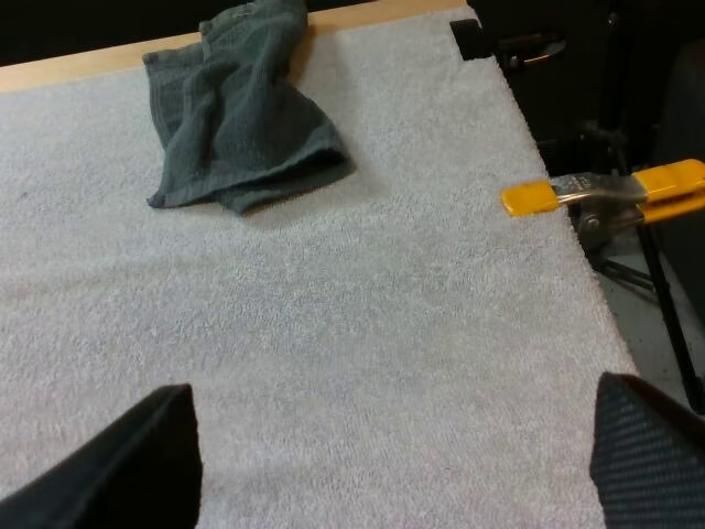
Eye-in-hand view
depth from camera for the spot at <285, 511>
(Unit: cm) About 33.3 cm.
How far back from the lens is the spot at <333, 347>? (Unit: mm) Close to 395 mm.
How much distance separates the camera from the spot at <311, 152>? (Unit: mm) That's 505 mm.
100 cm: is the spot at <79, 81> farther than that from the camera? no
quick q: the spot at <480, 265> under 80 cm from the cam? yes
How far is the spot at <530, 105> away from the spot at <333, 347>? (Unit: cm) ~80.4 cm
